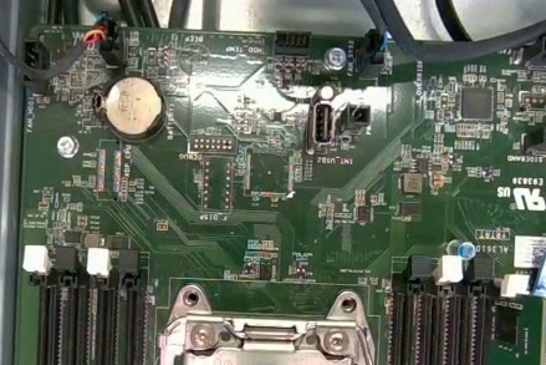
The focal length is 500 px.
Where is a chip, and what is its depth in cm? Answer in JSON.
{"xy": [478, 99], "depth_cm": 17.7}
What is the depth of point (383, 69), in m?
0.18
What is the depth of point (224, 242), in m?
0.18
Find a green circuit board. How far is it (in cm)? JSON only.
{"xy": [226, 202], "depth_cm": 17.7}
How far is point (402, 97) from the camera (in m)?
0.18
